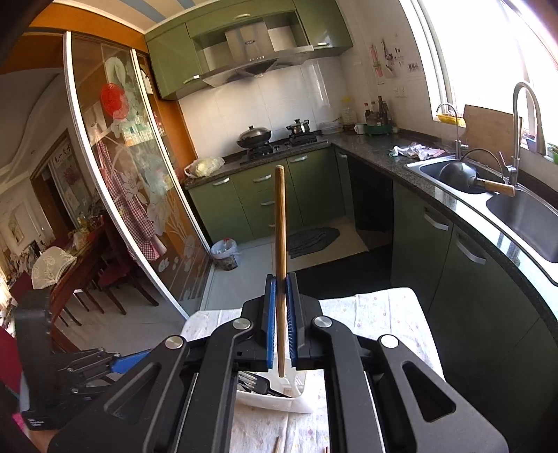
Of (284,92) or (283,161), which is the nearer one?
(283,161)

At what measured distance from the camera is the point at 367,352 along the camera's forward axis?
0.219ft

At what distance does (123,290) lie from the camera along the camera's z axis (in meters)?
2.015

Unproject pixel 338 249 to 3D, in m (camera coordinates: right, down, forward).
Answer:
(0.500, 0.158, 1.698)

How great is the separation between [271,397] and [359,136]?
1.815 metres

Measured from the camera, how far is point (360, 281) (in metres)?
1.334

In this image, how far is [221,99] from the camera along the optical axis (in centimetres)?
181.7

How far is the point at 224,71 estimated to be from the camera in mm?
1329

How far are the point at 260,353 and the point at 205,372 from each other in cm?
2.2

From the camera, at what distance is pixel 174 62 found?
50.16 inches

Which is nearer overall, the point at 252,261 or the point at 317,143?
the point at 317,143

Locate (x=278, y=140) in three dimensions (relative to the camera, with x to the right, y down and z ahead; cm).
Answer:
(1.6, -91.8, 206.2)

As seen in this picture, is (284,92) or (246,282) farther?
(284,92)

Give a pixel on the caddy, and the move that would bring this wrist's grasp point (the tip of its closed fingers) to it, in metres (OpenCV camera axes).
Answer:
(279,401), offset (0.002, 0.166, 0.066)

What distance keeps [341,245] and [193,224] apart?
1275 mm

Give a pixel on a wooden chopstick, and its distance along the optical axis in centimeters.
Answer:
[280,244], 12.5 centimeters

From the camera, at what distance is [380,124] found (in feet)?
4.580

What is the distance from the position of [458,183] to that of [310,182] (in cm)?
126.3

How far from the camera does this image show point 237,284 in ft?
5.557
